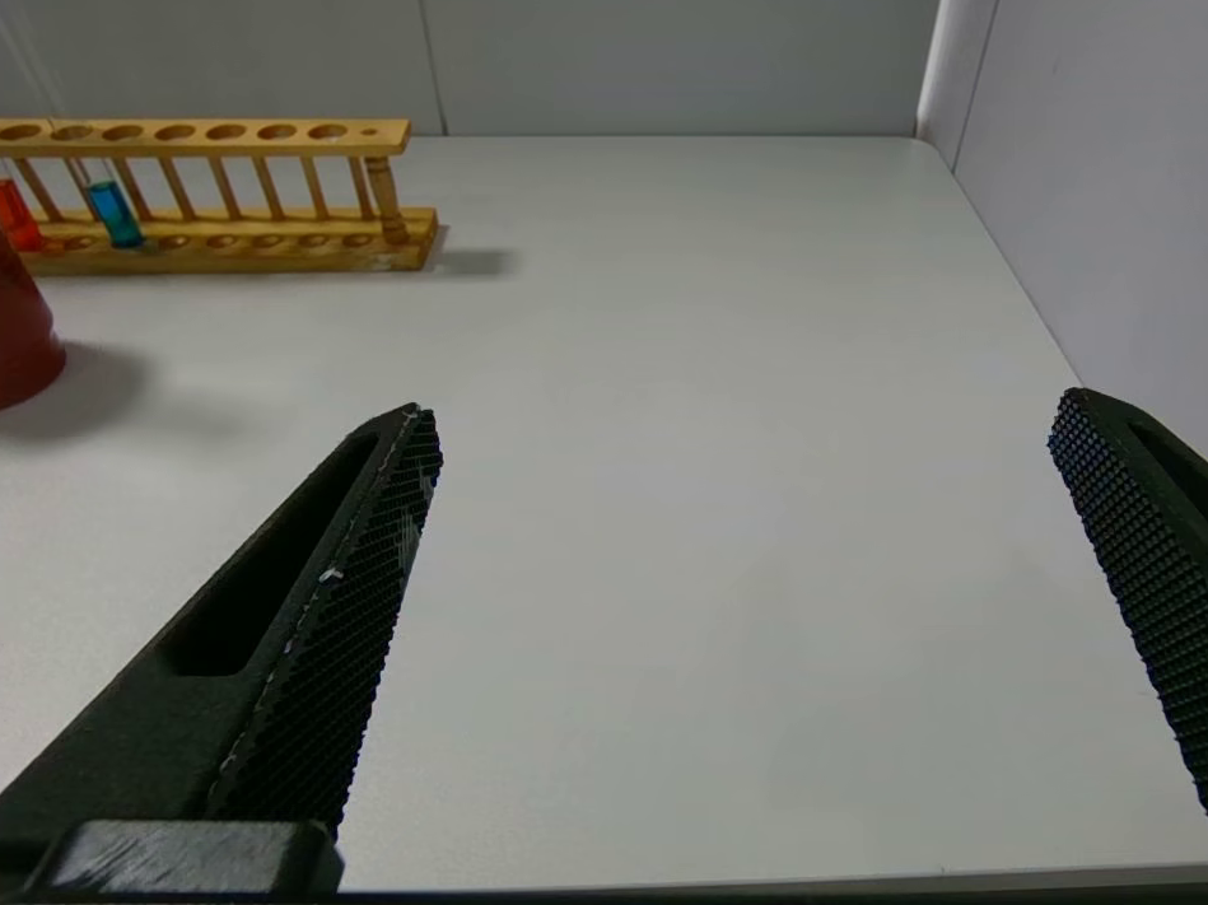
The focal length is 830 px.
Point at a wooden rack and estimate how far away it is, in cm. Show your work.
Location: (373, 238)
Edge pixels: (206, 120), (206, 271)
Size in pixels = 271 − 120 = 151 px
Actual size ≈ 9.9 cm
Distance from the camera = focal length × actual size / size in pixels = 830 × 9.9 / 151 = 54.4 cm
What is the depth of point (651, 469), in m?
0.438
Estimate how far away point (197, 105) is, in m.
0.763
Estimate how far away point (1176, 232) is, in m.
0.443
